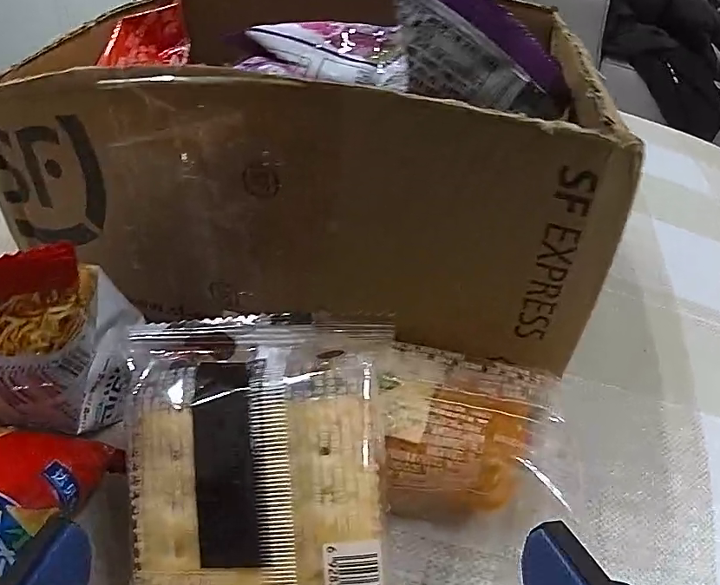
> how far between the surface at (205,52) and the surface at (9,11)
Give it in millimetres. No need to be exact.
2394mm
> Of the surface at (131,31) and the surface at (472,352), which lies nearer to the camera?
the surface at (472,352)
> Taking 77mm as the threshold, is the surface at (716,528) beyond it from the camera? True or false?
true
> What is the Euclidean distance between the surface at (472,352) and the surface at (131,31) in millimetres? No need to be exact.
218mm
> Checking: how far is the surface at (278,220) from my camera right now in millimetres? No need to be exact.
163mm
